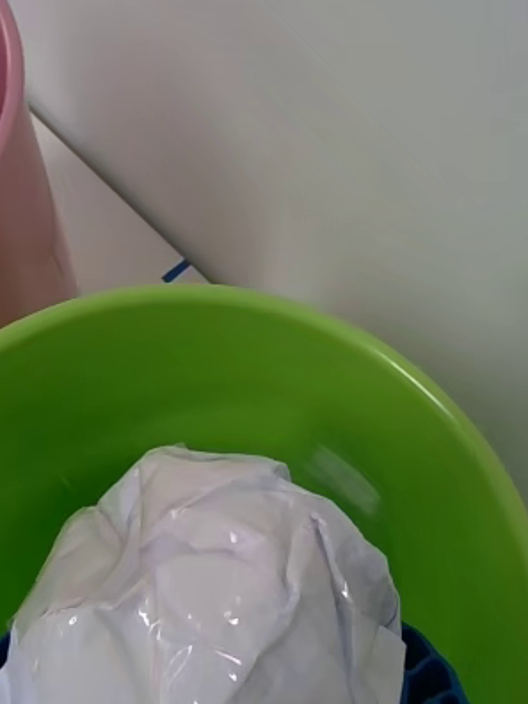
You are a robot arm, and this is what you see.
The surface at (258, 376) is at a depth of 206 mm.
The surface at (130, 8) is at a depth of 327 mm.
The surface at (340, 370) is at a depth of 189 mm.
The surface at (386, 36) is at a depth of 233 mm.
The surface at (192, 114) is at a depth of 343 mm.
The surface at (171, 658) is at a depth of 88 mm.
